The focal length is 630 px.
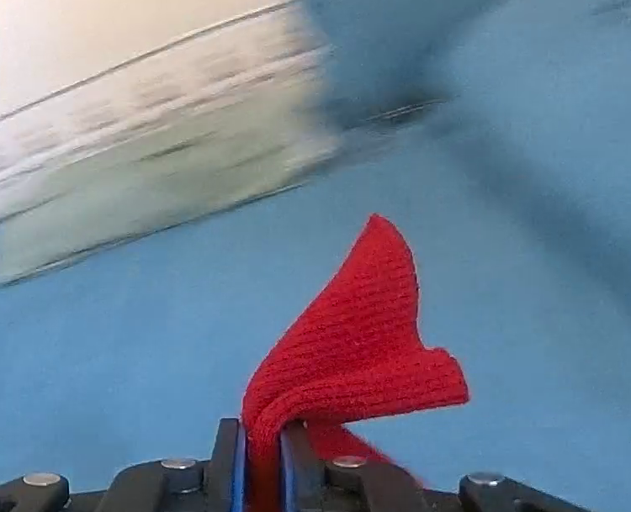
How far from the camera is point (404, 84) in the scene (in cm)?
114.6

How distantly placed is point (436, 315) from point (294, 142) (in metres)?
0.517

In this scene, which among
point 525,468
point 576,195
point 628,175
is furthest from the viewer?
point 576,195

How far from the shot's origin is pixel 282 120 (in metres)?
1.042

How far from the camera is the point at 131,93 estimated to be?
4.311 ft

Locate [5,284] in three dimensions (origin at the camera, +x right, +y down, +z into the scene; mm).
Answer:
(-556, 45, 1032)

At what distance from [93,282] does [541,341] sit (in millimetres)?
687

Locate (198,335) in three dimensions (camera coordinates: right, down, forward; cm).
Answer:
(-12.6, 8.6, 66.4)

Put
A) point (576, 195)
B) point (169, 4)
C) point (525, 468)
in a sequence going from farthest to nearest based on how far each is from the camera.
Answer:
point (169, 4) → point (576, 195) → point (525, 468)

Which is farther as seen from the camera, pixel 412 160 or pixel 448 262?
pixel 412 160

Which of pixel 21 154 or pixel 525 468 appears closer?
pixel 525 468

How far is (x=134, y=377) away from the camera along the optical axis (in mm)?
622

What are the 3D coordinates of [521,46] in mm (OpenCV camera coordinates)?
(261, -265, 732)

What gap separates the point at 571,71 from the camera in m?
0.610

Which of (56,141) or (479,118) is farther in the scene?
(56,141)

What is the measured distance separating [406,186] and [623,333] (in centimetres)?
46.5

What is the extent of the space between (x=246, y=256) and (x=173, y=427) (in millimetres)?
339

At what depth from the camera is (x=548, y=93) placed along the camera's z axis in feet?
2.121

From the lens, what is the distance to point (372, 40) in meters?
1.168

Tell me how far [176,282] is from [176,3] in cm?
75.2

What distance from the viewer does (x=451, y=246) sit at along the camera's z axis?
0.669 m

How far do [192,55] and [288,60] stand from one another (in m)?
0.207

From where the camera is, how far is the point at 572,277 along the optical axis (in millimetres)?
539
